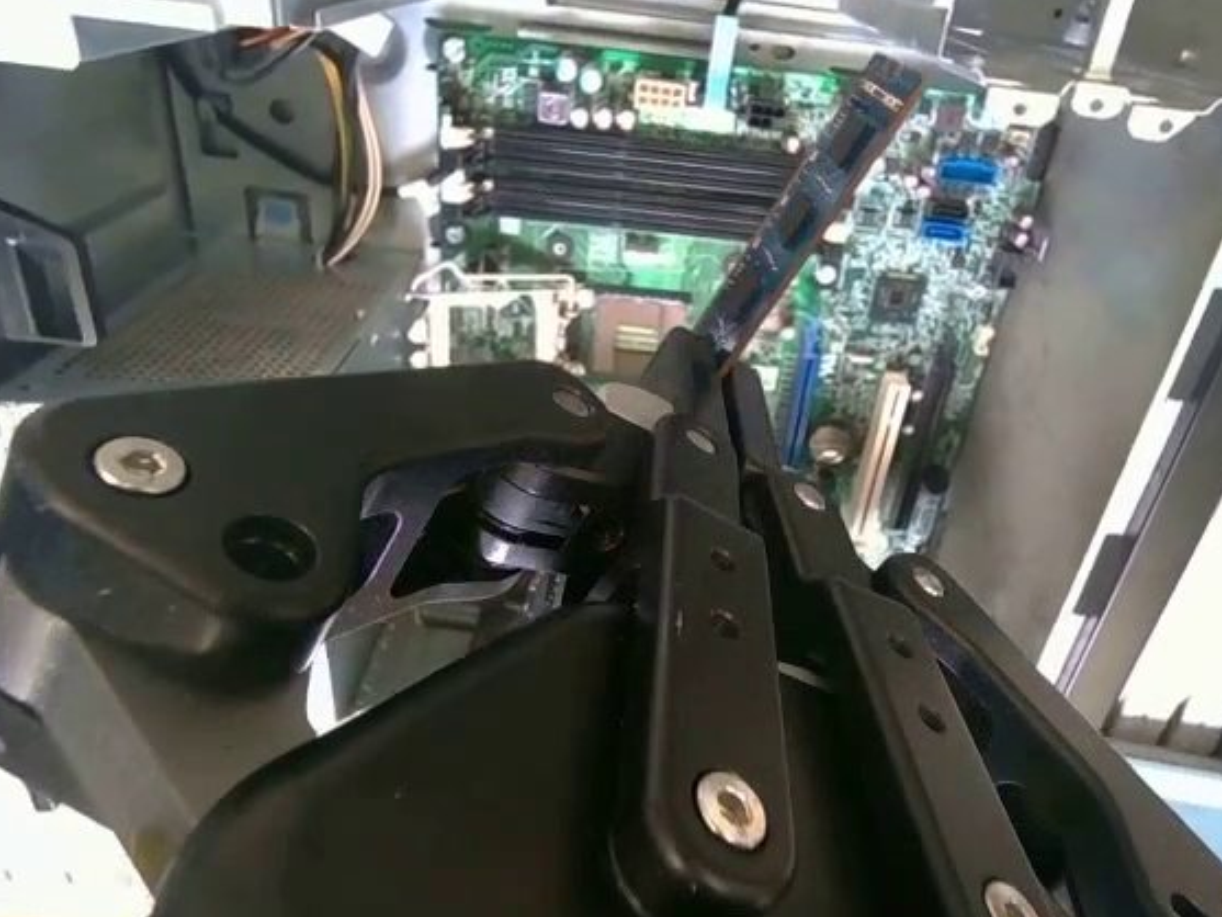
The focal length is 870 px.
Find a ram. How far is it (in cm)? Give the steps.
Pixel: (823, 183)
Edges: (713, 353), (904, 63)
Apparent size = sqrt((904 - 713)^2 + (353 - 63)^2) = 347 px
Real size: about 5.6 cm
Depth = focal length * real size / apparent size = 870 * 5.6 / 347 = 14.0 cm
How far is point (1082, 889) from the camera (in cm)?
8.3
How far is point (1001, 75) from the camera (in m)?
0.204
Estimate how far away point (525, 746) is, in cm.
6.9
